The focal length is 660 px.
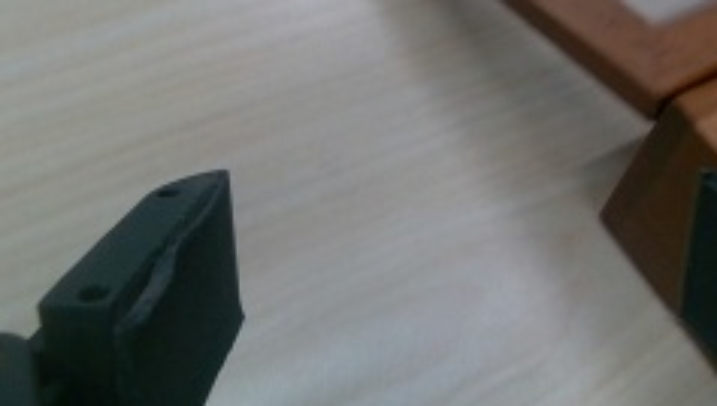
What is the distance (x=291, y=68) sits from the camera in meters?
0.199

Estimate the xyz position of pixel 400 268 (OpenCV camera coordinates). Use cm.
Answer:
(1.1, 1.6, 16.6)

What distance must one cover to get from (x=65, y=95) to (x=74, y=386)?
0.476 ft

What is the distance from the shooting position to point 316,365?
15.4 cm

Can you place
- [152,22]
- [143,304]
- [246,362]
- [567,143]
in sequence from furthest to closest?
[152,22] > [567,143] > [246,362] > [143,304]

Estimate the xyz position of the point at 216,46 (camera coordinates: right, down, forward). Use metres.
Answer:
(-0.044, -0.048, 0.202)

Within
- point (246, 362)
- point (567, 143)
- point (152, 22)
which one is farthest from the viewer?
point (152, 22)

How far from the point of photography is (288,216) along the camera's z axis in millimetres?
173

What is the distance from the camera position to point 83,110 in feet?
0.624

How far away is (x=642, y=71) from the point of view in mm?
138

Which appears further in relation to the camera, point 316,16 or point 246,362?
point 316,16

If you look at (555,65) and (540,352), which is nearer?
(540,352)

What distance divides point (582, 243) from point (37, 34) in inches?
6.82

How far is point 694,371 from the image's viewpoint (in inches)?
6.02

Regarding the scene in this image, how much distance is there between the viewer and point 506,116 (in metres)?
0.190

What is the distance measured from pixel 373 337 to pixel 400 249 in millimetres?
24

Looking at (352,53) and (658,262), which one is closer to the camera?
(658,262)

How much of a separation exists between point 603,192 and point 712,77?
4.7cm

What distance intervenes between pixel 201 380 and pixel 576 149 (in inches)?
5.28

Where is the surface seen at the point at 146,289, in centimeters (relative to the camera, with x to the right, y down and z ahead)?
(-2.3, 0.9, 7.3)

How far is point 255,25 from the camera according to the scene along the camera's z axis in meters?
0.207

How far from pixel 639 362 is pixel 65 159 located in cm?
15.7

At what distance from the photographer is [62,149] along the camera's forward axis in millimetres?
183
